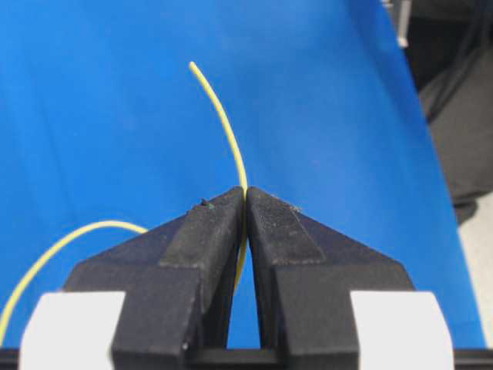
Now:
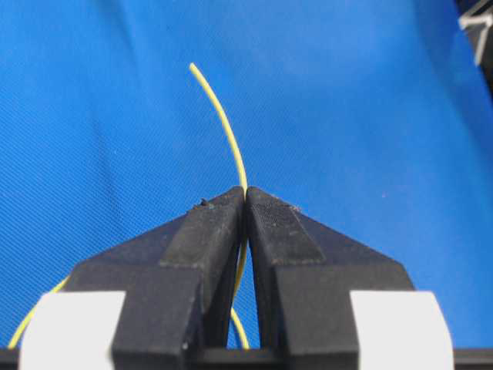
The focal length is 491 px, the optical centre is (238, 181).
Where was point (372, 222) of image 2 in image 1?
[299, 189]
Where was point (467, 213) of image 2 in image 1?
[386, 177]
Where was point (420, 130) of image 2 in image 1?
[344, 105]
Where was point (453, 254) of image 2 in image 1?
[371, 213]
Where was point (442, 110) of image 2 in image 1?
[365, 85]
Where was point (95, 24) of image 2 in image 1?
[46, 27]
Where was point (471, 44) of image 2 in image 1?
[392, 18]
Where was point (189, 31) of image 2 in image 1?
[131, 28]
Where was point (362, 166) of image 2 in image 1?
[291, 141]
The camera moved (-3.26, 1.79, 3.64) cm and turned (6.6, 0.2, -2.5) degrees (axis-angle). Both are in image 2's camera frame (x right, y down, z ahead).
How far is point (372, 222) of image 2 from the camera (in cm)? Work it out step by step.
Same point in image 1: (299, 189)
Lens distortion: small
With the camera's turn undone = (299, 189) rotated by (-6.6, -0.2, 2.5) degrees = (296, 249)
Disparity in x = 296 - 372 = -76 px
Pixels from centre = 296 - 238 = 58 px
Depth = (focal length * move right - pixels from centre * move ahead) / disparity = (491 * (-3.26) - 58 * 3.64) / (-76) = (-1600.66 - 211.12) / (-76) = -1811.78 / (-76) = 23.8 cm
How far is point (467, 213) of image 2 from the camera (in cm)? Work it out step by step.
Same point in image 1: (386, 177)
Lens distortion: small
With the camera's turn undone = (386, 177) rotated by (-6.6, -0.2, 2.5) degrees = (384, 240)
Disparity in x = 384 - 467 = -83 px
Pixels from centre = 384 - 238 = 146 px
Depth = (focal length * move right - pixels from centre * move ahead) / disparity = (491 * (-3.26) - 146 * 3.64) / (-83) = (-1600.66 - 531.44) / (-83) = -2132.1 / (-83) = 25.7 cm
